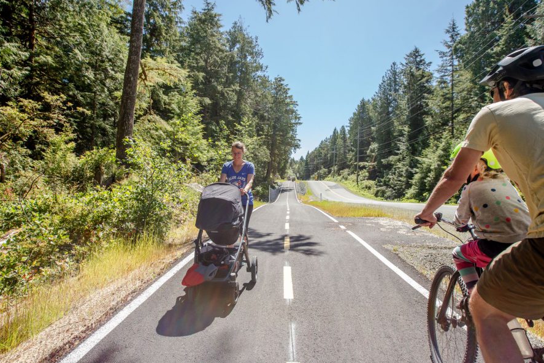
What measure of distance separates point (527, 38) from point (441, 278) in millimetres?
28785

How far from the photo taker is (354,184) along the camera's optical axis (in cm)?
7079

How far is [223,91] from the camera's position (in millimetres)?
31324

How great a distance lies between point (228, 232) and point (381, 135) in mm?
59172

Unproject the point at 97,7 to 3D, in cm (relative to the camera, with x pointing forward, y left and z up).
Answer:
(1461, 912, 910)

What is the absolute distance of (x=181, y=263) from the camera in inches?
217

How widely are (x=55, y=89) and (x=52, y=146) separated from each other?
17.4ft

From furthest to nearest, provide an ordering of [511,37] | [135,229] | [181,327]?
[511,37]
[135,229]
[181,327]

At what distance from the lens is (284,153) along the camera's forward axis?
5212cm

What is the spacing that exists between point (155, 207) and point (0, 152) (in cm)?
471

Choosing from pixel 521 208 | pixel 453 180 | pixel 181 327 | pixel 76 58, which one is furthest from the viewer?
pixel 76 58

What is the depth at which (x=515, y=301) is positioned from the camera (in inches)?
54.7

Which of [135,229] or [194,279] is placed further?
[135,229]

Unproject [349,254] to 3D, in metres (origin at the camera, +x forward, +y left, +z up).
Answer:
(6.37, -1.82, -1.71)

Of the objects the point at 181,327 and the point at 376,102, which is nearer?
the point at 181,327

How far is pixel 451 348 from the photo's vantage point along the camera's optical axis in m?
2.42

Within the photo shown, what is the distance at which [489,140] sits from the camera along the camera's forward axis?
1546 mm

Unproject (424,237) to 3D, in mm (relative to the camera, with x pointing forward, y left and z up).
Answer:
(7921, -4462, -1648)

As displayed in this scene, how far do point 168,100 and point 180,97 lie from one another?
32.6 inches

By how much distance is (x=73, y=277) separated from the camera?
15.0ft

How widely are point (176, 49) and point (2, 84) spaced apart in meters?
20.4

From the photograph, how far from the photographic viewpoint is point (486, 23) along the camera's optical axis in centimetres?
3327

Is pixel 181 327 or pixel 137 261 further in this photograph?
pixel 137 261
